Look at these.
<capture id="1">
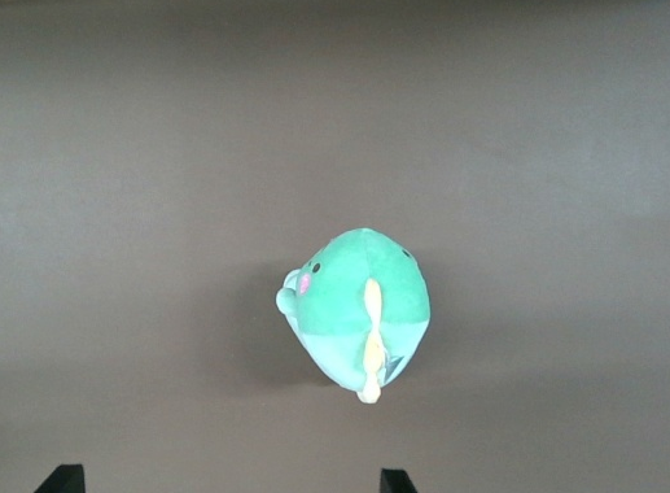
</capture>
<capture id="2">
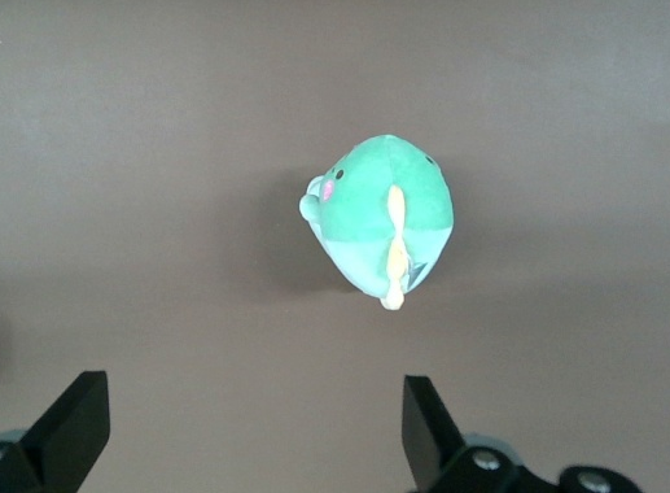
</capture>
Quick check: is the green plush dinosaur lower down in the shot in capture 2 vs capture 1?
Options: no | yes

no

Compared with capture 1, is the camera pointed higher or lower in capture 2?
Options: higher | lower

lower

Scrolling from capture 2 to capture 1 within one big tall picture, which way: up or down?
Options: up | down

up

